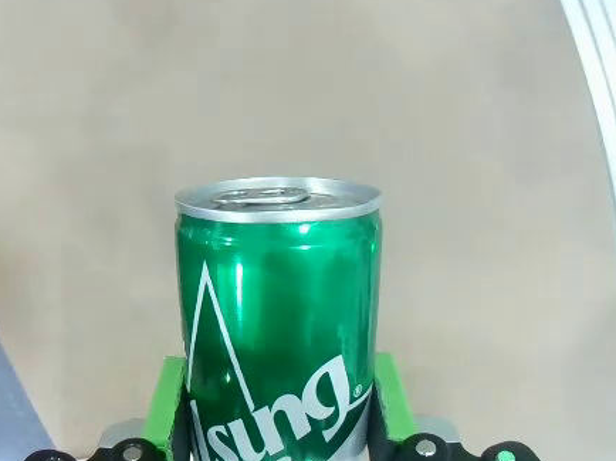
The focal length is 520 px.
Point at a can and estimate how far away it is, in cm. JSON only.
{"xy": [278, 254], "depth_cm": 10.6}
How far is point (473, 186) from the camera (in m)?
0.39
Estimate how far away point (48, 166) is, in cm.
43.3
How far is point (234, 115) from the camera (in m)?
0.40
